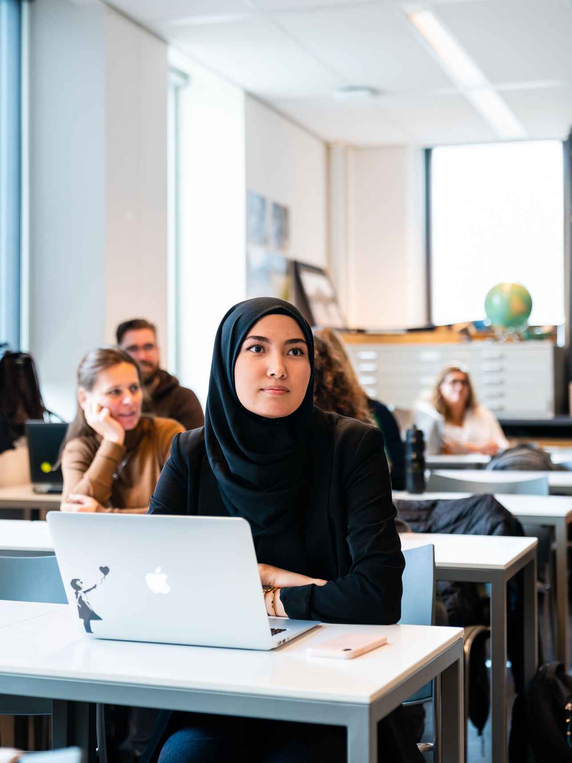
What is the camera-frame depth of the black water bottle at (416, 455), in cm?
377.0
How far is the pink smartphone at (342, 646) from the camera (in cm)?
152.1
